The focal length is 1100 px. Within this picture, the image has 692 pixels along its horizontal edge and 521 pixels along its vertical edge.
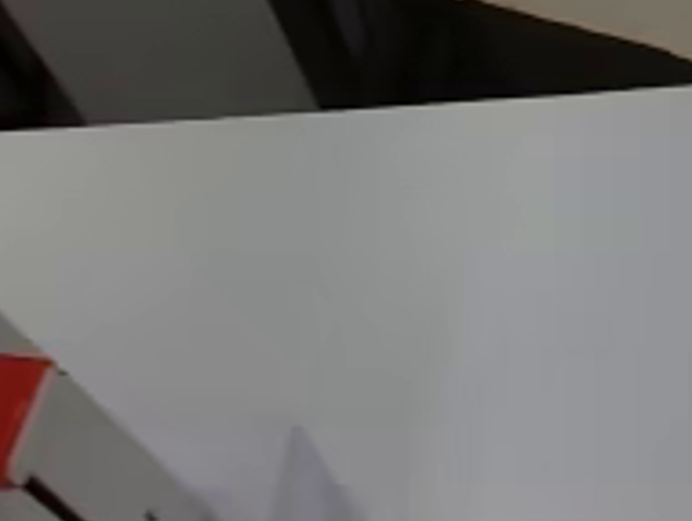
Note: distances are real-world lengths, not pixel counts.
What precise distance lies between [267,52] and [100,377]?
93.8 cm

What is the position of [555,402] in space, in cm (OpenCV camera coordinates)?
(8.9, 6.1, 46.7)

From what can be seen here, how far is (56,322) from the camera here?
0.594 metres

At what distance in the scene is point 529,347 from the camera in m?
0.489

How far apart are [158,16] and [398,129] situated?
35.28 inches

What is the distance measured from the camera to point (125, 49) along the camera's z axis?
4.876ft

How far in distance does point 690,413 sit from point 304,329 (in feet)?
0.611

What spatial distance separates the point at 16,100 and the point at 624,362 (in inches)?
62.27

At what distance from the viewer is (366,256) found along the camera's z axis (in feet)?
1.818

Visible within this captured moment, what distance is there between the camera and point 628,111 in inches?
22.06

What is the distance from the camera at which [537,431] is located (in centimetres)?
46.2

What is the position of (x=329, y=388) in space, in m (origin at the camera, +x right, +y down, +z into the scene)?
(-0.007, 0.059, 0.510)

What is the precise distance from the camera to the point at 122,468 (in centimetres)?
36.6

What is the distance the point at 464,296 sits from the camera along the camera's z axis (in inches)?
20.39

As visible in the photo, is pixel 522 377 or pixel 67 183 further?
pixel 67 183

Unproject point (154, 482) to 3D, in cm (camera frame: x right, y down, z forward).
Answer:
(-6.4, 7.5, 38.3)

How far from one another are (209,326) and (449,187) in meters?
0.140

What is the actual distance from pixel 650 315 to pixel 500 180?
0.378ft

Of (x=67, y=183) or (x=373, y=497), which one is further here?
(x=67, y=183)

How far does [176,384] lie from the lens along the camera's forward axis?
0.540 metres

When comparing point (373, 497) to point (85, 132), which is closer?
point (373, 497)
